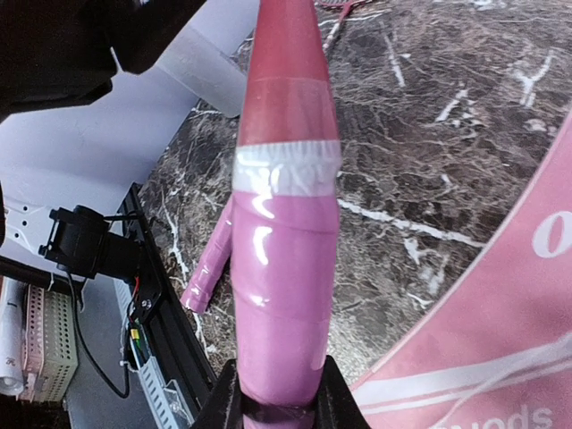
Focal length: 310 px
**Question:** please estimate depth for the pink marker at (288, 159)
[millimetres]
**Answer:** 55 millimetres

